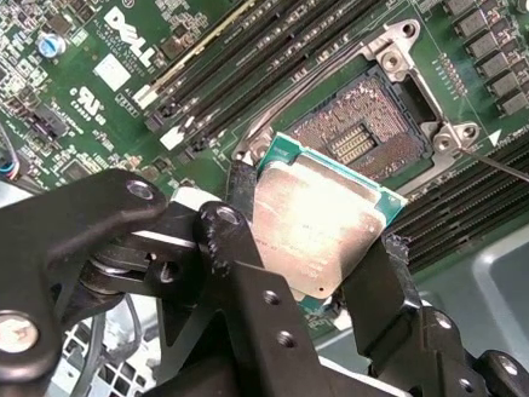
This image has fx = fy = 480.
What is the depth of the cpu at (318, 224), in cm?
15.3
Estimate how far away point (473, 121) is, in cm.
22.2
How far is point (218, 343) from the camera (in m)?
0.094
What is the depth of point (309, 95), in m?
0.218
